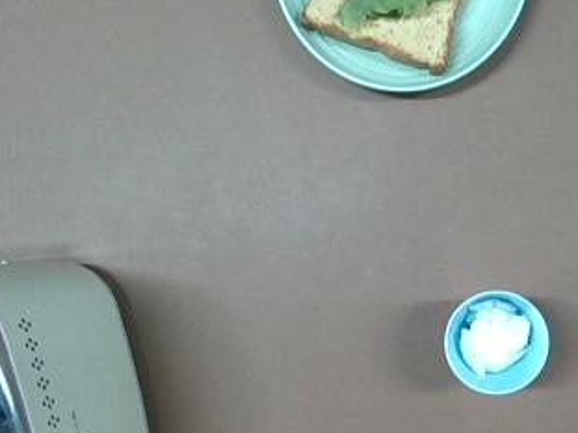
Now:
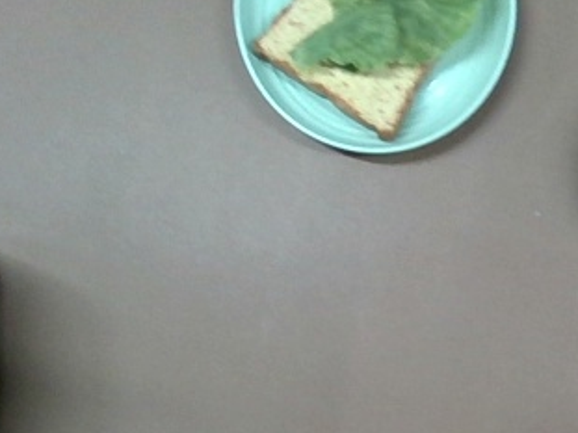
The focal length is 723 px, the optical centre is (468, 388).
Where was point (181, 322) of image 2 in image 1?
[293, 290]
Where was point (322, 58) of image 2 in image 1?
[367, 12]
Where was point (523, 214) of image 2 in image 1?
[577, 110]
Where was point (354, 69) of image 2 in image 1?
[397, 15]
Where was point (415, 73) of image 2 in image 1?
[452, 4]
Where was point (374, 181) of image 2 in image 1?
[435, 115]
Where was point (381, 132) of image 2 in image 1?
[434, 67]
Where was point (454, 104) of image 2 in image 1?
[494, 22]
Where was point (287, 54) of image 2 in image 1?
[333, 17]
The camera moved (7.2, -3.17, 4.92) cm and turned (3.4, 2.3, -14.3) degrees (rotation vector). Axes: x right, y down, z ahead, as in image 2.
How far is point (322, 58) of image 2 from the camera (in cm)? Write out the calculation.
Match in image 1: (367, 12)
Lens distortion: small
Corrected for the turn = (367, 12) rotated by (-3.4, -2.3, 14.3) degrees = (430, 47)
Disparity in x = 430 - 322 = 108 px
Pixels from centre = 430 - 468 = -38 px
Depth = (focal length × move right - pixels from centre × move ahead) / disparity = (723 × 7.2 - (-38) × 4.92) / 108 = (5205.6 - (-186.96)) / 108 = 5392.56 / 108 = 49.9 cm
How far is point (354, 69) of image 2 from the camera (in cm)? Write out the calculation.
Match in image 1: (397, 15)
Lens distortion: small
Corrected for the turn = (397, 15) rotated by (-3.4, -2.3, 14.3) degrees = (457, 57)
Disparity in x = 457 - 354 = 103 px
Pixels from centre = 457 - 468 = -11 px
Depth = (focal length × move right - pixels from centre × move ahead) / disparity = (723 × 7.2 - (-11) × 4.92) / 103 = (5205.6 - (-54.12)) / 103 = 5259.72 / 103 = 51.1 cm
